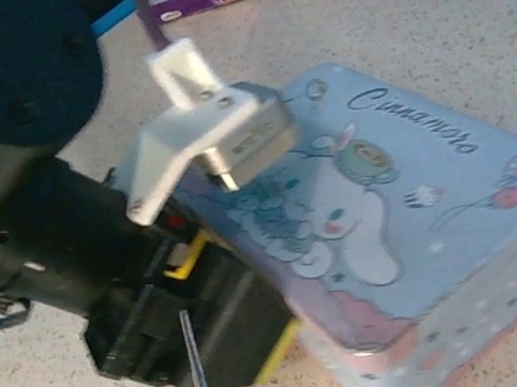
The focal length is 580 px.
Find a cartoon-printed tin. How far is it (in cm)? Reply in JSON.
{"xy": [409, 227], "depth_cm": 24.5}
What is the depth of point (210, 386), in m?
0.241
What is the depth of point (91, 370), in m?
0.361
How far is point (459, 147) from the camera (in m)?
0.264
